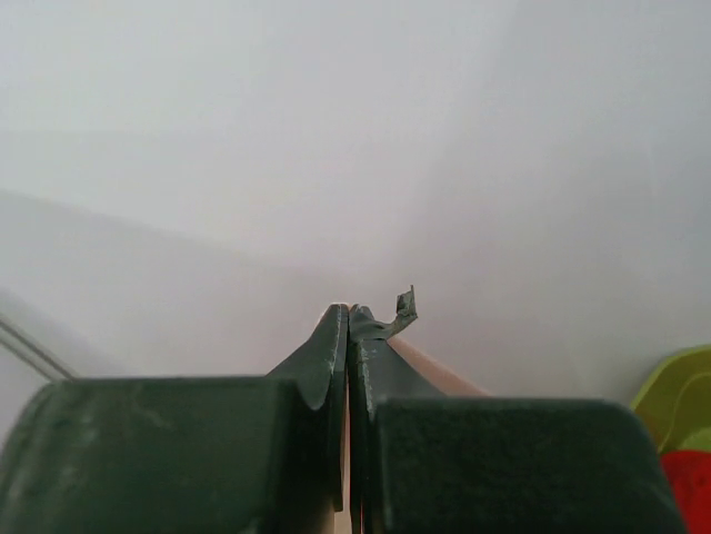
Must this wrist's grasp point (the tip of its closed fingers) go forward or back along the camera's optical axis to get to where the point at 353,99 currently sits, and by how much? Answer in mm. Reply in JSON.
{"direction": "forward", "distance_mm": 263}

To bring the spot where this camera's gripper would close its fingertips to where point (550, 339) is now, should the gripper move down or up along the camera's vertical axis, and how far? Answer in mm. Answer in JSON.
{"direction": "down", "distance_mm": 74}

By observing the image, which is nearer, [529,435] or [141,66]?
[529,435]

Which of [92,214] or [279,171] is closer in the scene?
[279,171]

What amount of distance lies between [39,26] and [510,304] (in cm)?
58.5

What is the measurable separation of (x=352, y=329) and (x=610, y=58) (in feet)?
1.200

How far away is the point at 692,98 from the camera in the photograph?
361mm

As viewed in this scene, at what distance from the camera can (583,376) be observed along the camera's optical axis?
57.2 centimetres

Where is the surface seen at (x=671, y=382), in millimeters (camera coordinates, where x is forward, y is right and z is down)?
(523, 382, 140)

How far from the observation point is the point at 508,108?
392 mm

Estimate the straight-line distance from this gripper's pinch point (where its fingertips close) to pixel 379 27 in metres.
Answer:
0.316

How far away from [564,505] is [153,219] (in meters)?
0.587

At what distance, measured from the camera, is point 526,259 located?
1.583 feet

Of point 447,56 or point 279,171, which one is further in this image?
point 279,171

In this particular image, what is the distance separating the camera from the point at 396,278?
53.0 cm

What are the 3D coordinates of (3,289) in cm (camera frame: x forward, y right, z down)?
(68.3, -56.1, 3.7)

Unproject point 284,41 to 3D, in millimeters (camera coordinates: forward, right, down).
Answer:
(393, -66, -204)

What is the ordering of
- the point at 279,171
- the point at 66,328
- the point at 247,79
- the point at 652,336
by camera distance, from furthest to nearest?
the point at 66,328, the point at 652,336, the point at 279,171, the point at 247,79

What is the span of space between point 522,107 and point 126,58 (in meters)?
0.387

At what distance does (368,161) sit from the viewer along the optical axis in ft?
1.466

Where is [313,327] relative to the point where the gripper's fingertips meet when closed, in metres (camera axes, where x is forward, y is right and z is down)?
(0.457, -0.058, 0.067)

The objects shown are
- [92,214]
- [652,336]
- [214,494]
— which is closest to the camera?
[214,494]

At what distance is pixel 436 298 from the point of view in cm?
53.8

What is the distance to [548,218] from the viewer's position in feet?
1.472

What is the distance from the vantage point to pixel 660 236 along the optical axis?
0.439 m

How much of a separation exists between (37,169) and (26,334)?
0.362 m

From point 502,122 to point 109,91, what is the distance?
0.404 meters
